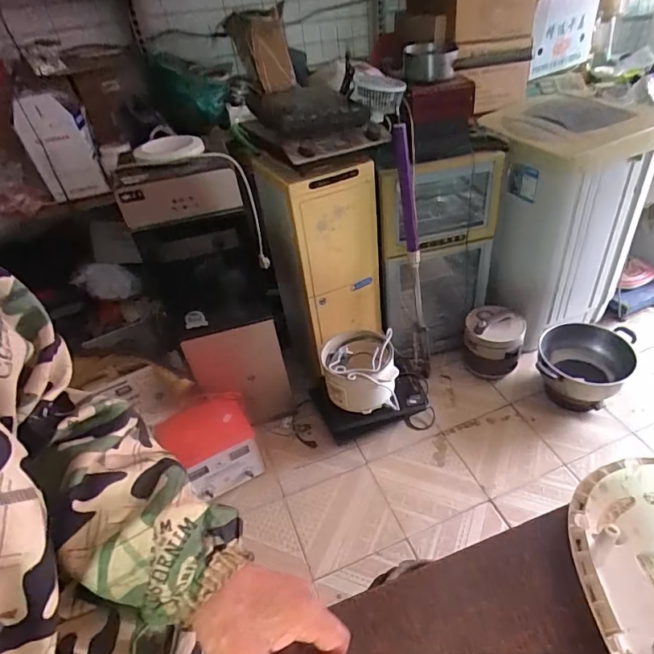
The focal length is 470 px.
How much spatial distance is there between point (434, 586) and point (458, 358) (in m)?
1.287

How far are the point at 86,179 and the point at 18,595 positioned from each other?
1.523 metres

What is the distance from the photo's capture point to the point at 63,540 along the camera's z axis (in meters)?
0.321

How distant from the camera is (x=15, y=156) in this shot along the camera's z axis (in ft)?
4.982

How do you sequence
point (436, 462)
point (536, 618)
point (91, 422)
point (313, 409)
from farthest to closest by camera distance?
point (313, 409), point (436, 462), point (536, 618), point (91, 422)

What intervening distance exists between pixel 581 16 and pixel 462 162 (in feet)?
1.821

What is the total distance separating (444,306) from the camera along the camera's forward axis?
5.428 ft

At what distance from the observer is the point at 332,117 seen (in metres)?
1.084

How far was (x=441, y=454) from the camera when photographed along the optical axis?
56.98 inches

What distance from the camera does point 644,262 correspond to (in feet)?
5.648

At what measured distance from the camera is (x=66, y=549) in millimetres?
320

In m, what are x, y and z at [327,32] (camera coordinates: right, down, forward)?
(0.009, -0.658, 1.125)

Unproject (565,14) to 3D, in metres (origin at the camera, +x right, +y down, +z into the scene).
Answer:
(0.634, -0.817, 1.267)

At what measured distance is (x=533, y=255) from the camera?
60.53 inches

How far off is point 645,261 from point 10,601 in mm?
2061

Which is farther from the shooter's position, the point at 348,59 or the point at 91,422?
the point at 348,59

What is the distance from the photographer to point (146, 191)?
3.507ft

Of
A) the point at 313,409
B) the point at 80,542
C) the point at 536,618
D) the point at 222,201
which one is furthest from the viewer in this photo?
the point at 313,409

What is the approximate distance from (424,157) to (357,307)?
0.469 metres

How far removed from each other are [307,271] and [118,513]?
1.073 meters

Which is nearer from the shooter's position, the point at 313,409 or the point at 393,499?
the point at 393,499

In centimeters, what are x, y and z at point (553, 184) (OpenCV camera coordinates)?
(65.1, -40.3, 132.9)
